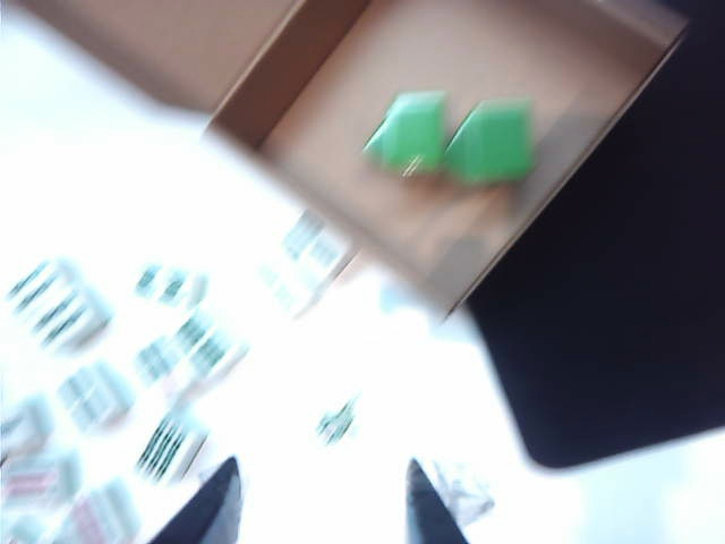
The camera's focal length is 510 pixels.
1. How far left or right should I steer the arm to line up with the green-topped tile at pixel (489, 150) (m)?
right 0.074 m
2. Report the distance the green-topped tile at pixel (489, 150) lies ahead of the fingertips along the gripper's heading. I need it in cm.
22.8 cm
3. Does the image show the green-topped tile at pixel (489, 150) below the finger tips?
no
